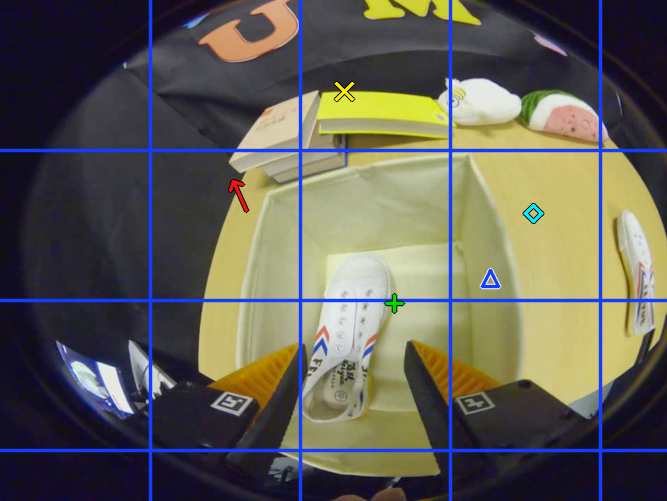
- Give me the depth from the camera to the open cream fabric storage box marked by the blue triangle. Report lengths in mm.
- Approximately 145 mm.
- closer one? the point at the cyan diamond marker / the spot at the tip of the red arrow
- Going with the point at the cyan diamond marker.
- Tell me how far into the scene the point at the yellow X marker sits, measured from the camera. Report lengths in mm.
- I'd estimate 502 mm.
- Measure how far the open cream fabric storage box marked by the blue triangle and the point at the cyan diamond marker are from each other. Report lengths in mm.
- They're about 226 mm apart.
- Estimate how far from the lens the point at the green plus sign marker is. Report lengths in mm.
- Roughly 268 mm.
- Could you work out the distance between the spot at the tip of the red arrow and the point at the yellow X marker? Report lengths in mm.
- Around 581 mm, point to point.
